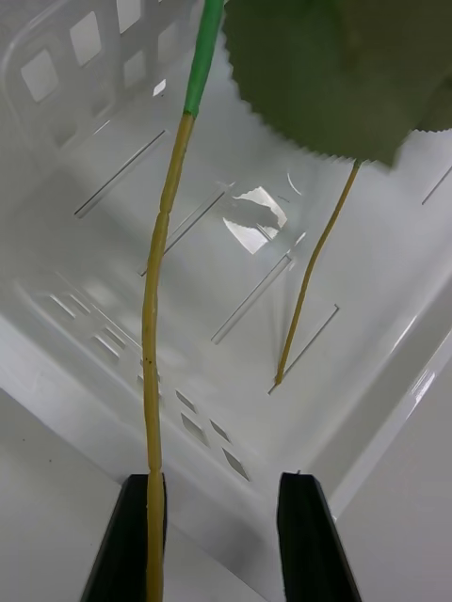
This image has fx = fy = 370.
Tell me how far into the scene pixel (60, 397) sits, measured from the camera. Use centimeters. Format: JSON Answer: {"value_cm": 10.5}
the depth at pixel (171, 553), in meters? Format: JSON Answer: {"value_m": 0.228}
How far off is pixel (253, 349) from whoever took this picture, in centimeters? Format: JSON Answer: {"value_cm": 23.5}
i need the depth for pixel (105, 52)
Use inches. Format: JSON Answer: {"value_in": 6.9}
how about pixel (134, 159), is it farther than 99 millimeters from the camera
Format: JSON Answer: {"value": true}
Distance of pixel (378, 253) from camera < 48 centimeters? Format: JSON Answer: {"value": true}
